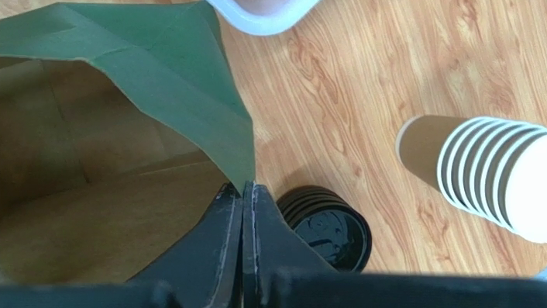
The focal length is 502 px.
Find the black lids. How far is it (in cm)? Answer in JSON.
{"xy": [323, 228], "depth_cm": 47.0}
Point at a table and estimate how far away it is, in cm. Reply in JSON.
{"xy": [451, 30], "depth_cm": 52.9}
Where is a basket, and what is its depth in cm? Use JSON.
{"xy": [276, 11], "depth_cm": 36.2}
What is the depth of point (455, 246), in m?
0.592
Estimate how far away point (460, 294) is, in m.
0.033
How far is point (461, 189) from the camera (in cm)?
42.7
